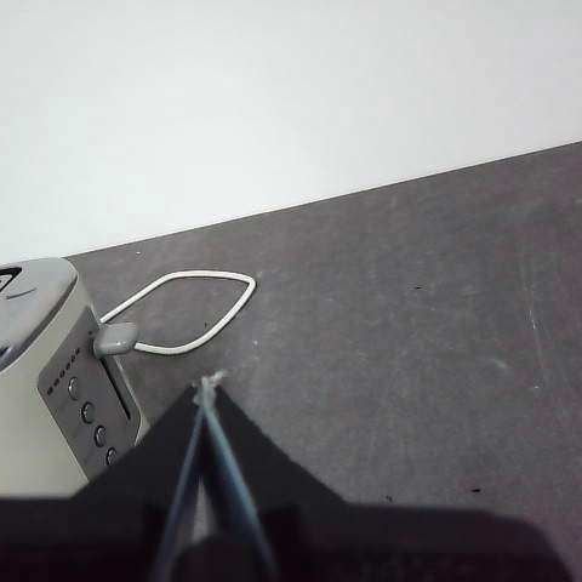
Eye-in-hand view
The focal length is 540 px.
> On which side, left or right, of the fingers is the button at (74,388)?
Left.
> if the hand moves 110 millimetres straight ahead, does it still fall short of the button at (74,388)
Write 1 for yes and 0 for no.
1
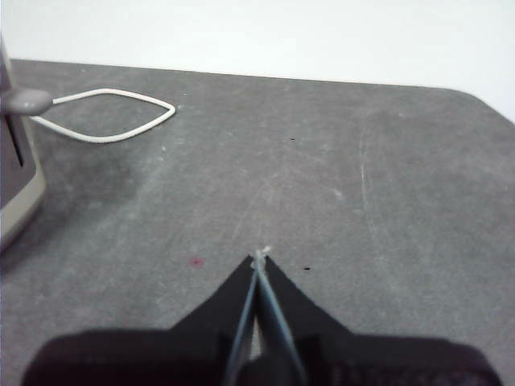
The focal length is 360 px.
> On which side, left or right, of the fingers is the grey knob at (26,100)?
Left.
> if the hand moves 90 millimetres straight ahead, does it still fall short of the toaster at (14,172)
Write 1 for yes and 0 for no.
1
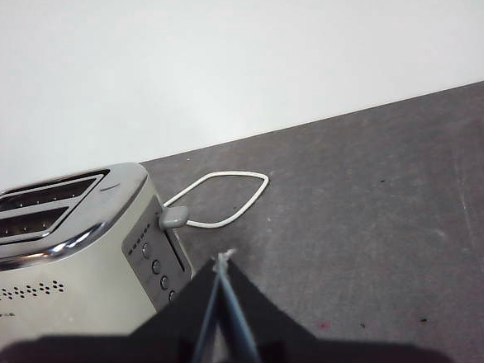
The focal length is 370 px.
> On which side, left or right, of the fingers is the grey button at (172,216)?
Left.
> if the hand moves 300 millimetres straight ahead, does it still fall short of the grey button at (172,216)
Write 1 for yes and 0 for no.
0
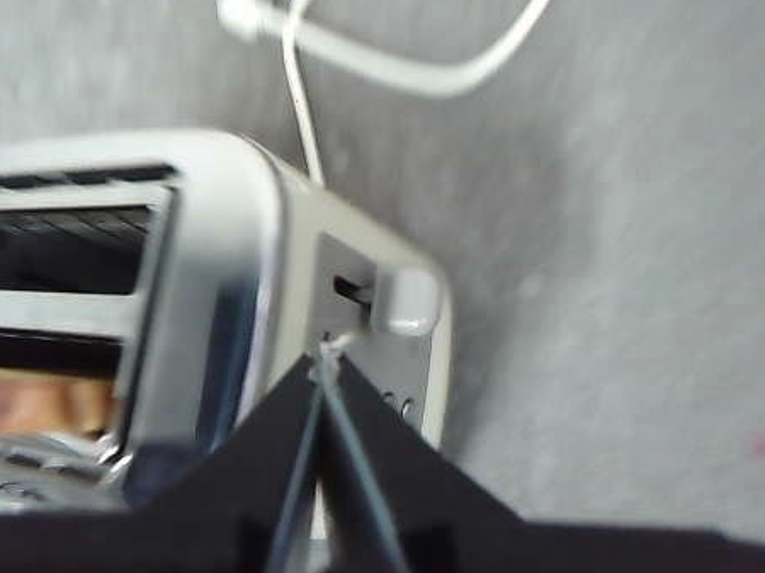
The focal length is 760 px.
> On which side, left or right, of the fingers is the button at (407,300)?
Right.
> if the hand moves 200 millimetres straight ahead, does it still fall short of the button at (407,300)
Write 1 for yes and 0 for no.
0
